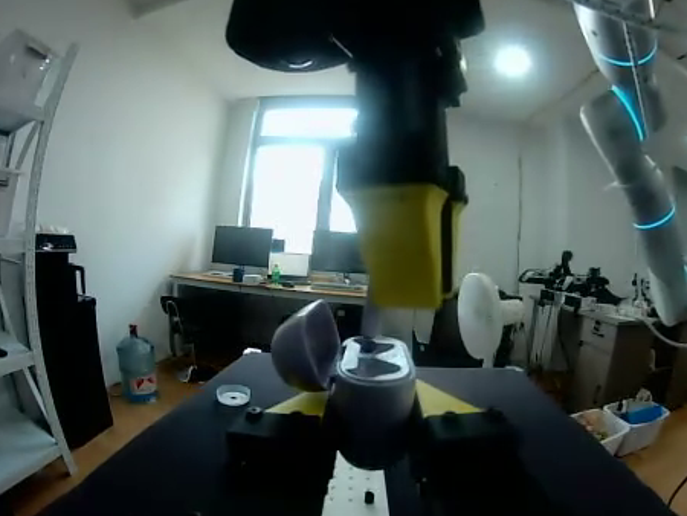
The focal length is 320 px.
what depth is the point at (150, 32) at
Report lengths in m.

approximately 1.534 m

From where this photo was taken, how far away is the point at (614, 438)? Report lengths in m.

approximately 0.853 m

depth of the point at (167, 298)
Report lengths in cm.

approximately 186.7 cm

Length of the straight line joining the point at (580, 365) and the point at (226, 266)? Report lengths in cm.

approximately 286.3 cm

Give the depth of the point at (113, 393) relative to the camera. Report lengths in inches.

approximately 61.3 in

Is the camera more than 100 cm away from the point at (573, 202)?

yes

